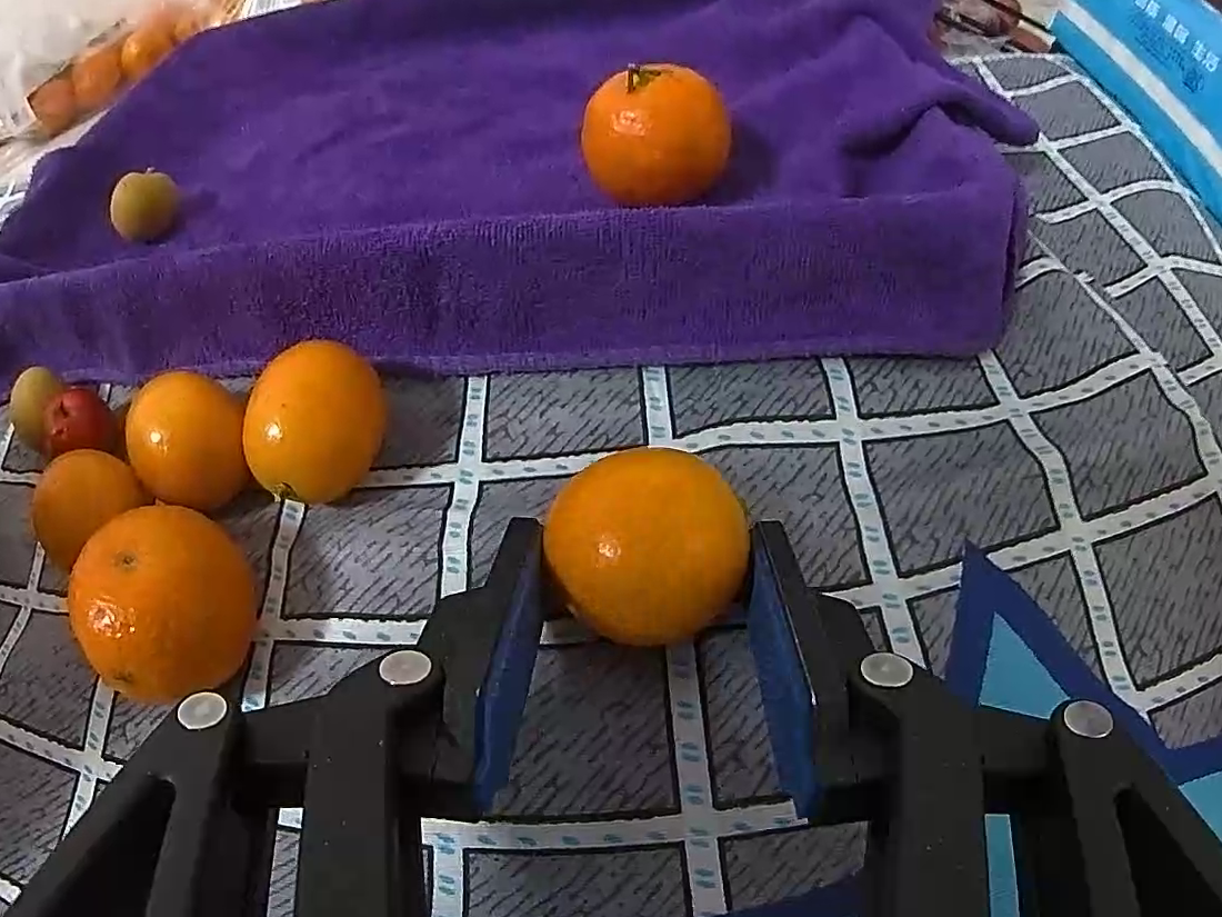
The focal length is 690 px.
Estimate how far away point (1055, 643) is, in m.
0.106
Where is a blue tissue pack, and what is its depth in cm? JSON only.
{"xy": [1173, 72], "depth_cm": 19.2}
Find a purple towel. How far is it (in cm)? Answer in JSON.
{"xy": [377, 162], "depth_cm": 22.3}
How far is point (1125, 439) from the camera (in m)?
0.128
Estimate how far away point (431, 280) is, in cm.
14.4
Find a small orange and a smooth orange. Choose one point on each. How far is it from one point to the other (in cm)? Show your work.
Small orange: pixel (648, 539), depth ≈ 10.3 cm
Smooth orange: pixel (186, 424), depth ≈ 12.3 cm
Gap in the image plane ≈ 10.0 cm
Depth gap = 12.3 − 10.3 = 2.0 cm
Total distance = √(gap in the image plane² + depth gap²) = √(10.0² + 2.0²) = 10.2 cm
